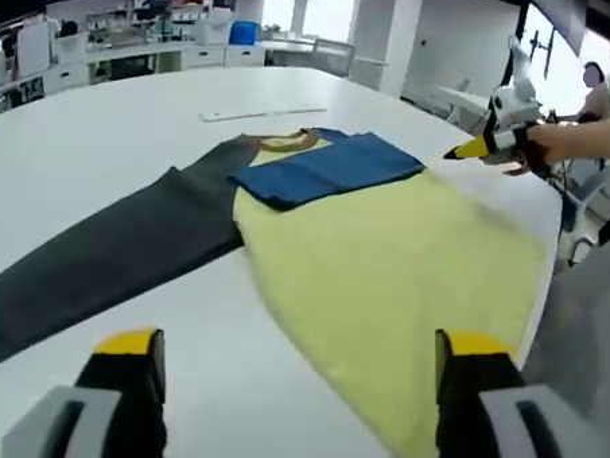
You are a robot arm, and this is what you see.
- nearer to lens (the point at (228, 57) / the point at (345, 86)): the point at (345, 86)
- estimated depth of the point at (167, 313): 18.6 cm
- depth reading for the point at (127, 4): 368.3 cm
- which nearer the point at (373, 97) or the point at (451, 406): the point at (451, 406)
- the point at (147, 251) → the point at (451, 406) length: 24.3 cm
